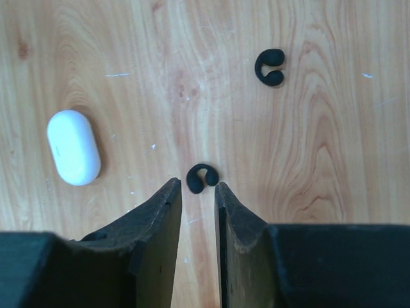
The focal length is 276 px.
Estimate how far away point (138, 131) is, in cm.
24.2
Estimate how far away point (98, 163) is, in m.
0.24
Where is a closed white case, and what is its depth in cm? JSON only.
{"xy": [73, 146], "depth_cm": 23.2}
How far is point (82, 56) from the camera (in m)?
0.25
